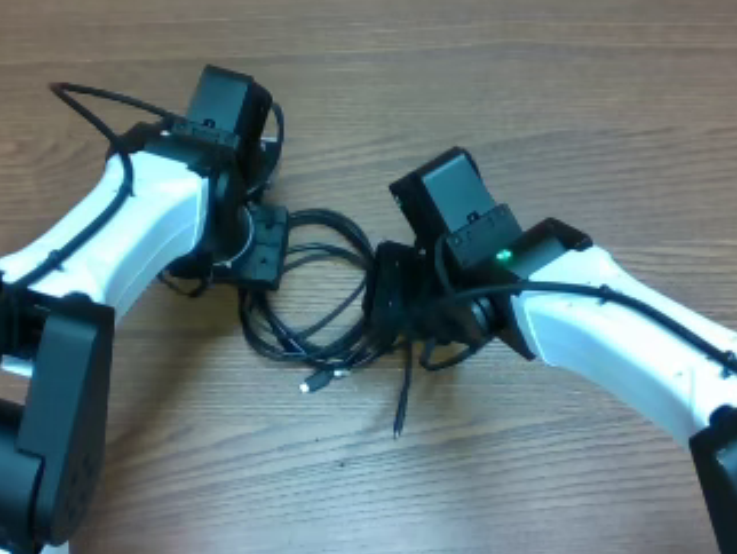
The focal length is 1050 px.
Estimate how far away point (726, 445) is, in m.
0.46
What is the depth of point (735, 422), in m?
0.47
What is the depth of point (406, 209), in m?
0.73
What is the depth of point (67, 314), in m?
0.49
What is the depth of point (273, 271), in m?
0.84
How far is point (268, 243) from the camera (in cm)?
85.0
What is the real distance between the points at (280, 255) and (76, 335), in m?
0.37
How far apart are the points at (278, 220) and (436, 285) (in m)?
0.16
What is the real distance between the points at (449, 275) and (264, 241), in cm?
17.7
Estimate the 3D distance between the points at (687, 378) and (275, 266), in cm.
40.5
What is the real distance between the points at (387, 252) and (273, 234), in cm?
10.1
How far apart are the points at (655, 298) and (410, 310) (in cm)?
26.0
